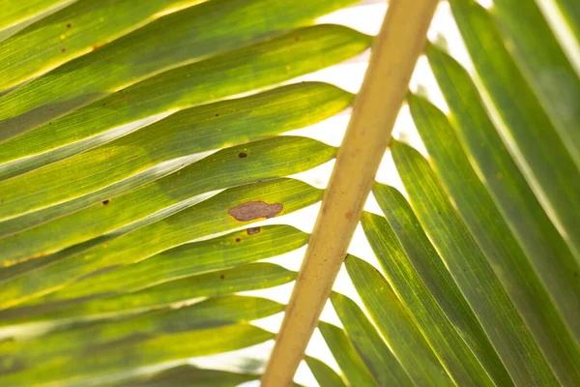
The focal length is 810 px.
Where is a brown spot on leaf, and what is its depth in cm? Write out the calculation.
Pixel: (254, 210)
Edges: (228, 213), (283, 207)
Span in pixels = sqrt((283 - 228)**2 + (213 - 207)**2) = 55 px
Physical span ~ 4.3 cm
Depth = focal length * physical span / span in pixels = 810 * 4.3 / 55 = 63.3 cm
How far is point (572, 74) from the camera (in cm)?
49.0
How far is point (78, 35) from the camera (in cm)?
55.2
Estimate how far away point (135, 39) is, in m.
0.56
